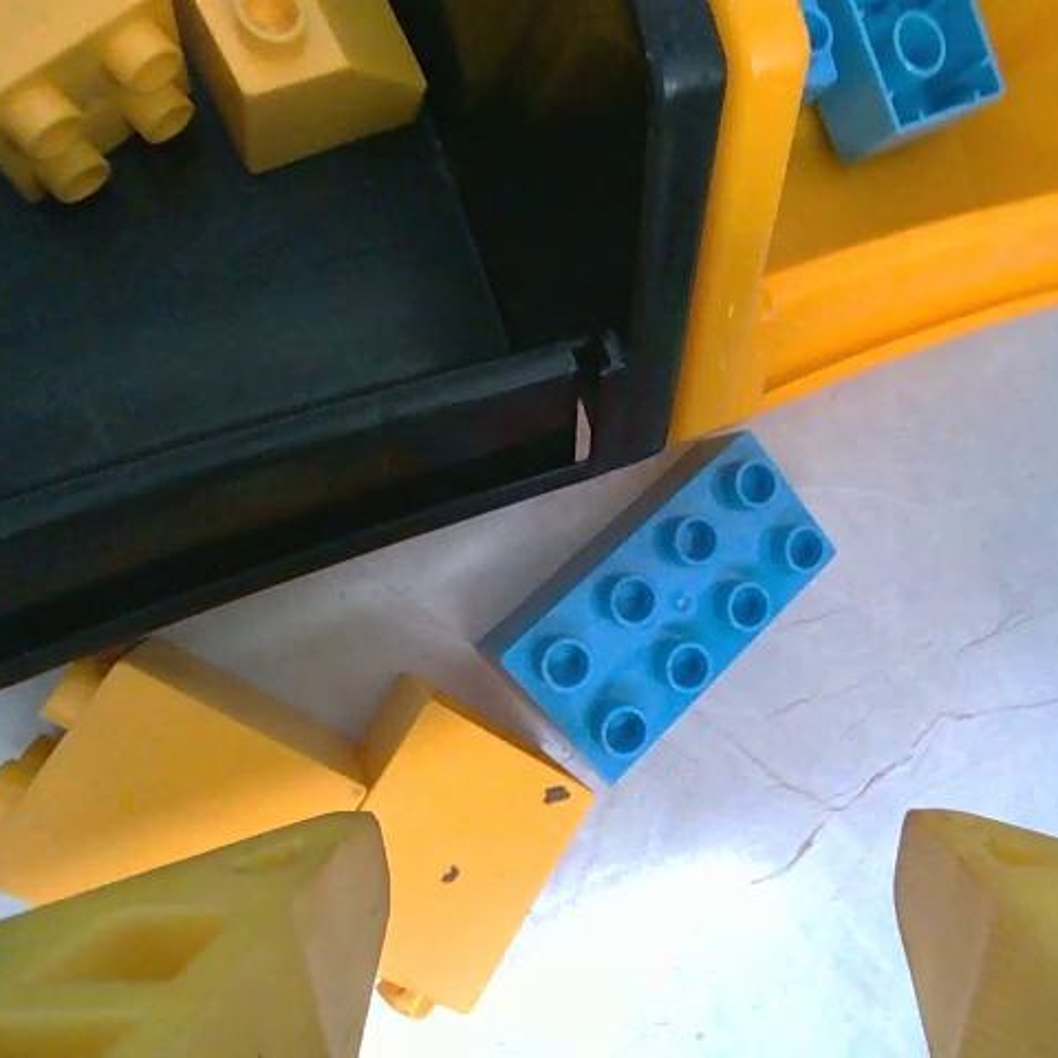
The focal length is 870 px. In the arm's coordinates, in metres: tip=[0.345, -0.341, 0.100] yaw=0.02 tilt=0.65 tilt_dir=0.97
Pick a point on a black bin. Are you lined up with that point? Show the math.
Black bin: at (272, 331)
Going straight down, the gripper lands at: (520, 773)
Gap right in the picture: about -0.036 m
Gap up in the picture: about 0.074 m
Picture right, in the arm's axes = (cos(yaw), sin(yaw)) = (cos(0.02), sin(0.02)) = (1.000, 0.020)
Picture up, in the arm's axes = (-sin(yaw), cos(yaw)) = (-0.020, 1.000)
Move = gap right * picture right + gap up * picture up = -0.036 * (1.000, 0.020) + 0.074 * (-0.020, 1.000) = (-0.037, 0.073) m
Target = tip + move = (0.345, -0.341) + (-0.037, 0.073) = (0.308, -0.268) m
Length of the move = sqrt((-0.037)^2 + 0.073^2) = 0.082 m
Lined up (within 0.02 m)? 0.082 >= 0.02, so no
